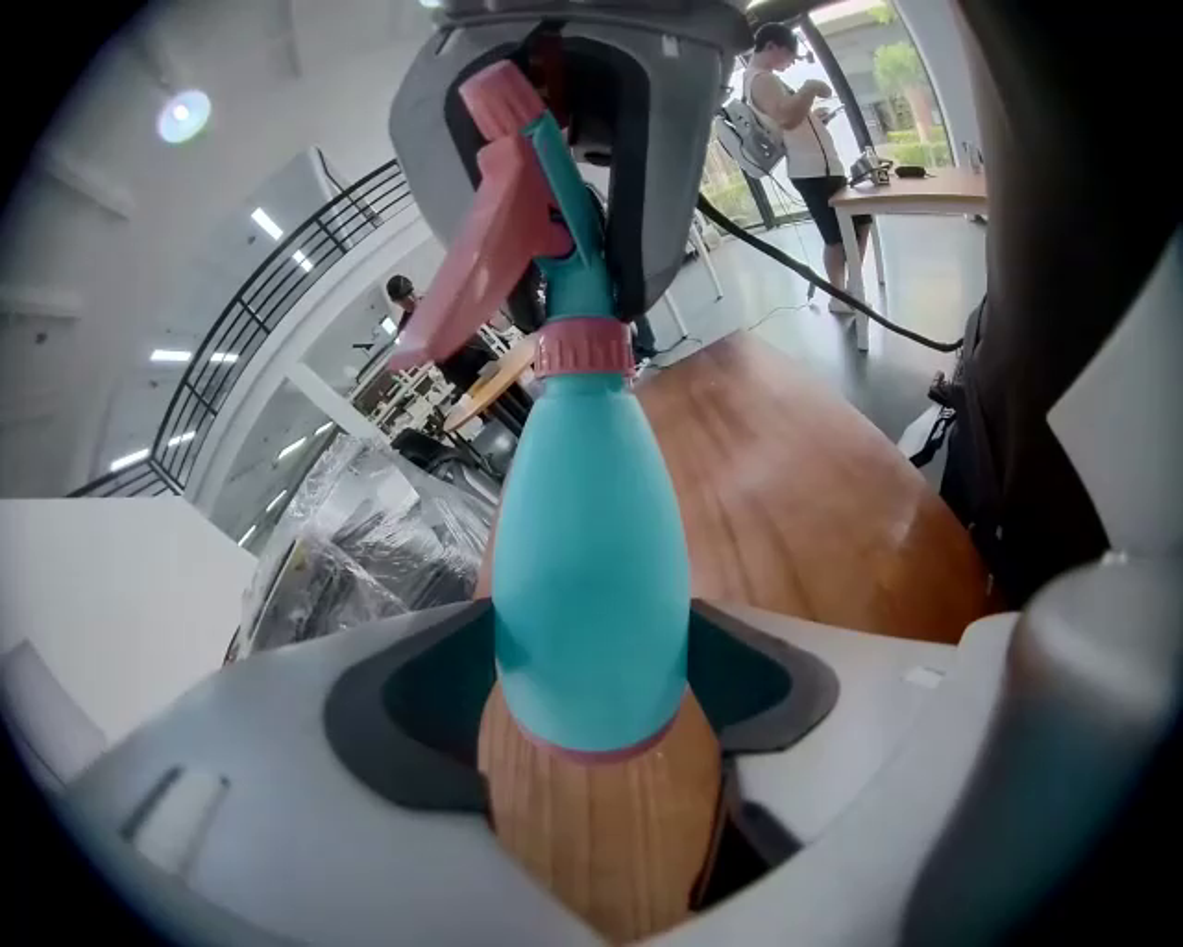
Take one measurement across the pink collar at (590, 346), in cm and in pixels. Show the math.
Physical span: about 2.4 cm
Endpoints: (536, 346), (629, 346)
Apparent span = 629 - 536 = 93 px
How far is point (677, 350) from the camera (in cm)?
200.0
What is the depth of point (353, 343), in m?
2.833
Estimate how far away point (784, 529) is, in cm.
22.5
